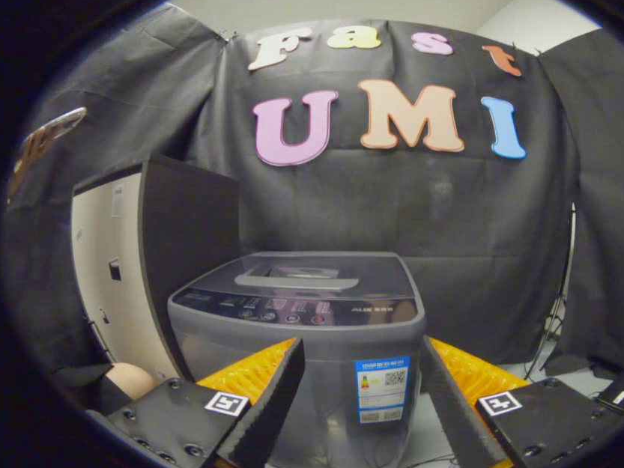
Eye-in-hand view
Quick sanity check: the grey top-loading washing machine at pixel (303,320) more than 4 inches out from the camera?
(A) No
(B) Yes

B

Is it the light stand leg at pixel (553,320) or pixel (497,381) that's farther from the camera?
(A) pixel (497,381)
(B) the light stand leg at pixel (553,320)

B

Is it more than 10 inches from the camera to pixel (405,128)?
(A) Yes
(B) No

A

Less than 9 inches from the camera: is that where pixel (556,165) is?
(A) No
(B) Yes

A

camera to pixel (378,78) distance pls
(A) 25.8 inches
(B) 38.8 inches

A

